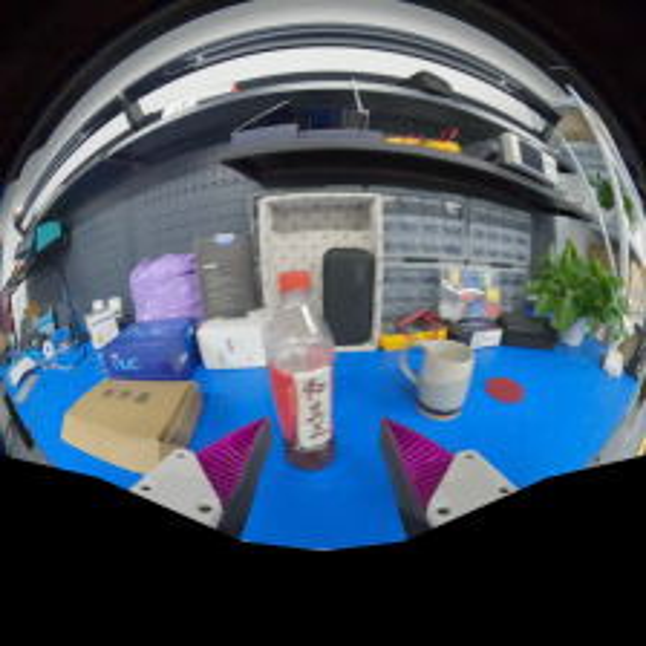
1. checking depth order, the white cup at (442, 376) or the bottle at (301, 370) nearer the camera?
the bottle
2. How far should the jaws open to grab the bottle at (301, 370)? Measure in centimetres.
about 6 cm
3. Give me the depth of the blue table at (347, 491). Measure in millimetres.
about 237 mm
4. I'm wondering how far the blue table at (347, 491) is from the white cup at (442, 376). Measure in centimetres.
about 20 cm
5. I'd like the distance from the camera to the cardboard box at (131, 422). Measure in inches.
about 9 in
